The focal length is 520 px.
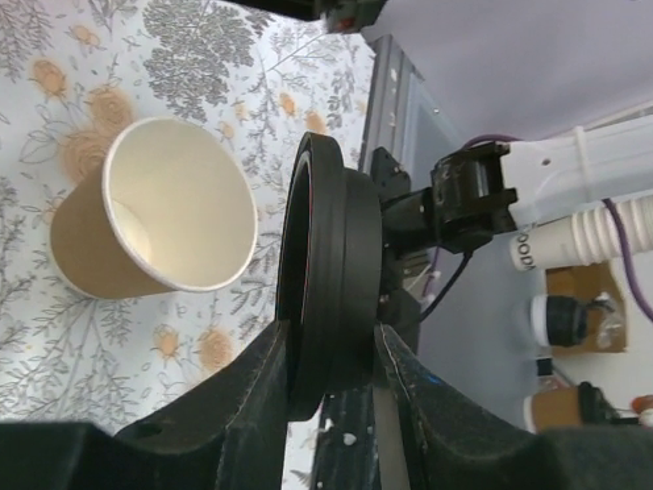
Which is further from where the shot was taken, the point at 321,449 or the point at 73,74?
the point at 321,449

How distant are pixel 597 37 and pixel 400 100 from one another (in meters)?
0.26

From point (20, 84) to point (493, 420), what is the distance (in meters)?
0.32

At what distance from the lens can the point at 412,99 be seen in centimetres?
71.6

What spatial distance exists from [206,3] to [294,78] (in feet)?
0.35

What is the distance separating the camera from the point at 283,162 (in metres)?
0.46

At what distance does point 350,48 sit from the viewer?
61.6cm

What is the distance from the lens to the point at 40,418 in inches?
10.17

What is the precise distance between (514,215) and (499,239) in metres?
0.43

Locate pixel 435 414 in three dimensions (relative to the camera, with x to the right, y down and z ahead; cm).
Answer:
(1.7, 2.7, 8.0)

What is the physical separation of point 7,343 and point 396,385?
0.782ft

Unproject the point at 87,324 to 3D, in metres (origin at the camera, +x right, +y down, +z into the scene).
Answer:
(-0.134, 0.045, 0.290)

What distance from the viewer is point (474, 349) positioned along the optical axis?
677 millimetres

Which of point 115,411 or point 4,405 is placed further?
point 115,411

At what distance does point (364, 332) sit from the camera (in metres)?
0.13

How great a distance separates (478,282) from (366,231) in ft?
2.15

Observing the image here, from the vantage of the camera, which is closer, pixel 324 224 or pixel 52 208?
pixel 324 224

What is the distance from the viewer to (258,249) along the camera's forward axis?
41.2 cm

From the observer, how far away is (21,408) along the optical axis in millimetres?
253

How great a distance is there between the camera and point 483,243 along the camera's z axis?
0.48m

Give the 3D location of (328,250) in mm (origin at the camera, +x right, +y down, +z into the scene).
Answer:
(1, 1, 123)

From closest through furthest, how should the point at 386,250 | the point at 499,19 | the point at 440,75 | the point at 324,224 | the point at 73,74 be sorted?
the point at 324,224
the point at 73,74
the point at 386,250
the point at 499,19
the point at 440,75

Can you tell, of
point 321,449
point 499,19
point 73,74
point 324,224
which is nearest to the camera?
point 324,224
